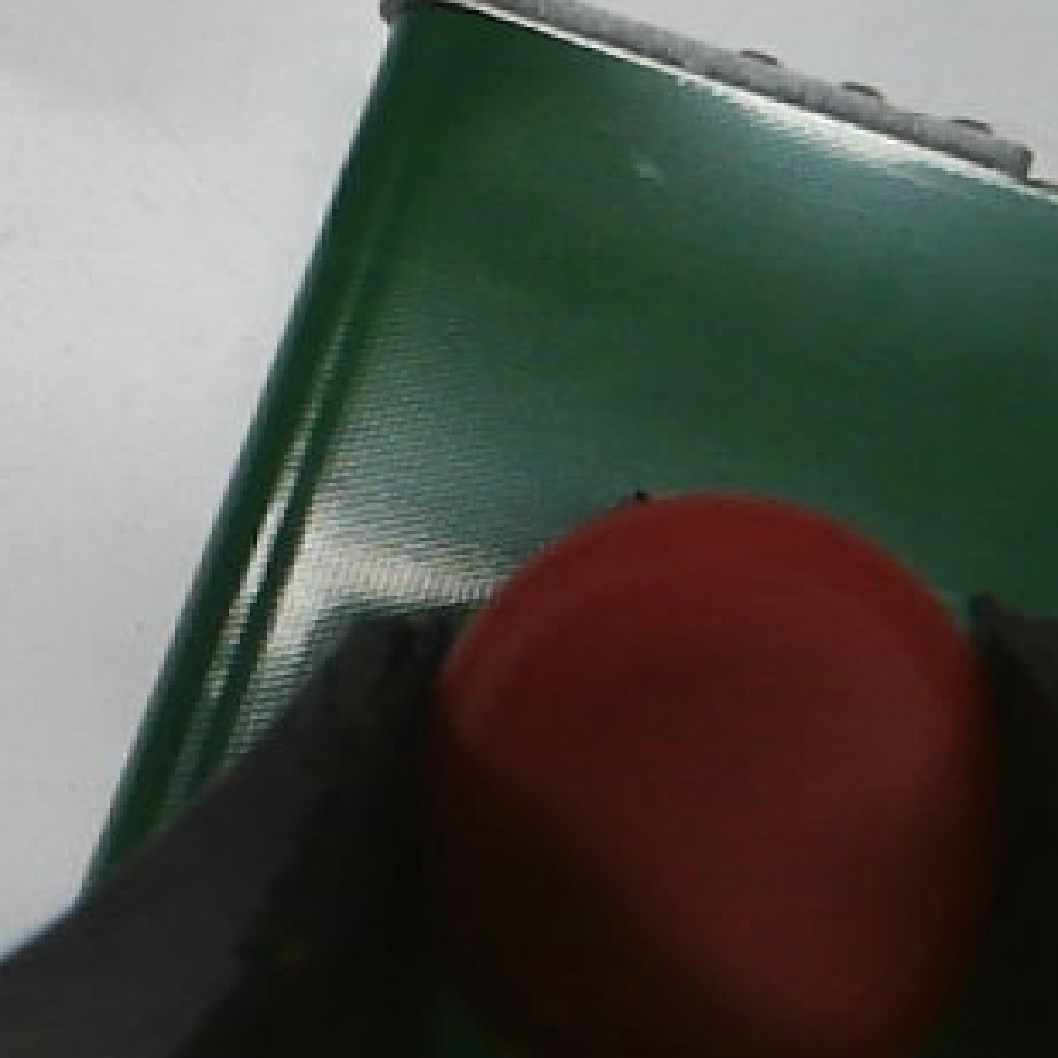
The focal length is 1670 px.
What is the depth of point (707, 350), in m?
0.196
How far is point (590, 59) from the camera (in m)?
0.200
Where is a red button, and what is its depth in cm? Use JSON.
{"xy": [713, 741], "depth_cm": 10.9}
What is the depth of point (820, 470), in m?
0.195
